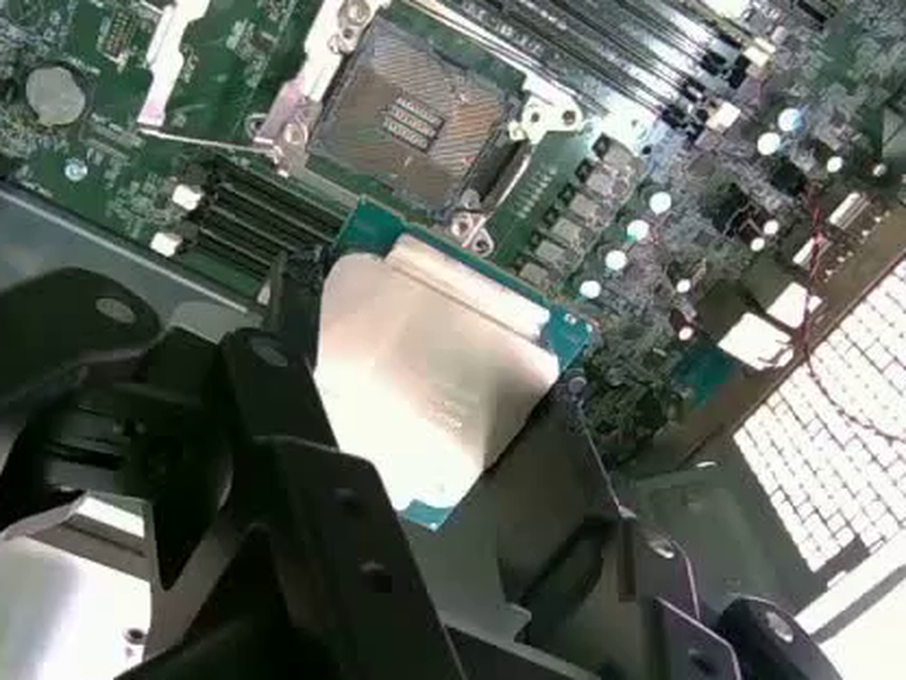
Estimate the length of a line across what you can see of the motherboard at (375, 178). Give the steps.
Real span: about 32.0 cm
Endpoints: (11, 178), (894, 178)
Span in pixels = 894 - 11 = 883 px
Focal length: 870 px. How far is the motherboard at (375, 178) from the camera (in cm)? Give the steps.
Distance from the camera = focal length * real span / span in pixels = 870 * 32.0 / 883 = 31.5 cm
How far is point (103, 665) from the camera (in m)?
0.436
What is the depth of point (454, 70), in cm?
29.2
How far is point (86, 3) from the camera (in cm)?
28.4
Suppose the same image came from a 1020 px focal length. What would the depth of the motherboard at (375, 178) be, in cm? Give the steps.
Distance from the camera = focal length * real span / span in pixels = 1020 * 32.0 / 883 = 37.0 cm
